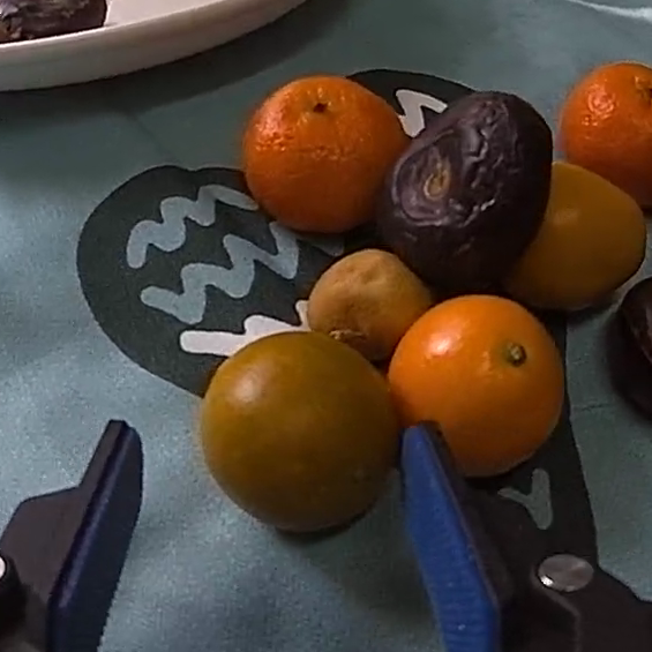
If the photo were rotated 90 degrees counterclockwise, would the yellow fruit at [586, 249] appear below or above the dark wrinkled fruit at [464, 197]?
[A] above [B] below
A
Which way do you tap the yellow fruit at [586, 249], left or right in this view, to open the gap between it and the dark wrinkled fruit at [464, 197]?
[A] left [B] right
B
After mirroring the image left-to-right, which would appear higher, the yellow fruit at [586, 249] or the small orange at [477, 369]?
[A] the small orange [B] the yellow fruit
B
